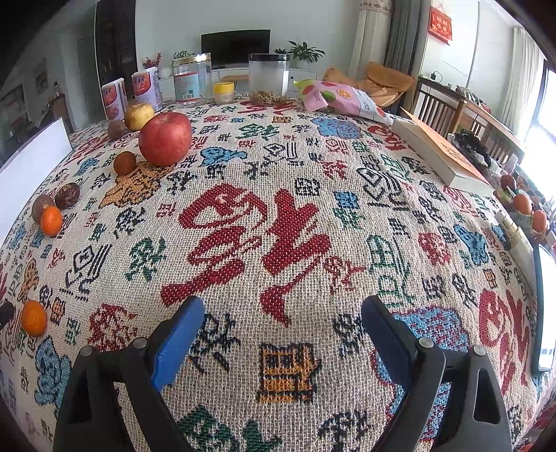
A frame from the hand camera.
Given the big round red apple at (165, 138) and pixel (403, 174), the farther one from the lens is pixel (403, 174).
The camera is separated from pixel (144, 340) by six centimetres.
Relative to the camera, pixel (431, 313) sits at a depth of twelve centimetres.
Comparing pixel (450, 132) and pixel (197, 383), the smaller distance from the camera belongs to pixel (197, 383).
Between pixel (413, 109) and pixel (174, 166), the greater distance from the camera belongs to pixel (413, 109).
The real-world distance between pixel (174, 166) and the big round red apple at (165, 138) is approximately four centimetres.
Pixel (450, 132) lies at a distance from pixel (403, 174) of about one hundred seventy-four centimetres.
